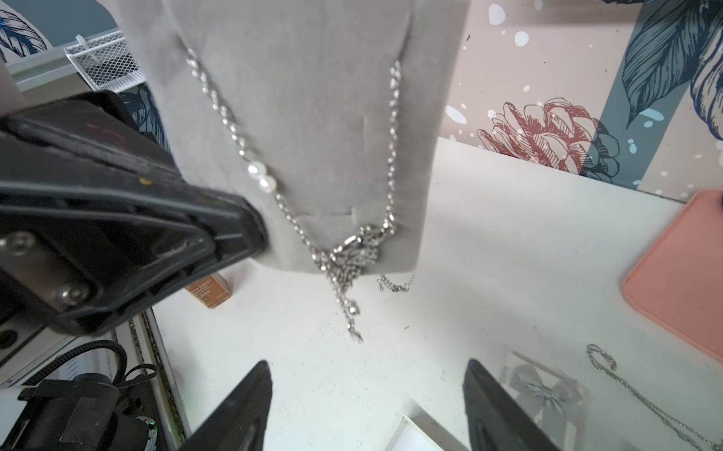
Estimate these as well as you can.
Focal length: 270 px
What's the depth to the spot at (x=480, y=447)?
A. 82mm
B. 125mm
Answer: A
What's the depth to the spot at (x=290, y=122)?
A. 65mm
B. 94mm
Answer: A
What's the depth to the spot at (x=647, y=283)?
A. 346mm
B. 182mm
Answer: A
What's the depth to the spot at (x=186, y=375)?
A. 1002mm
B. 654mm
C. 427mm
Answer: C
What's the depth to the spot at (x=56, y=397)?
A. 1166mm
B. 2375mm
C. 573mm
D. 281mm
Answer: D
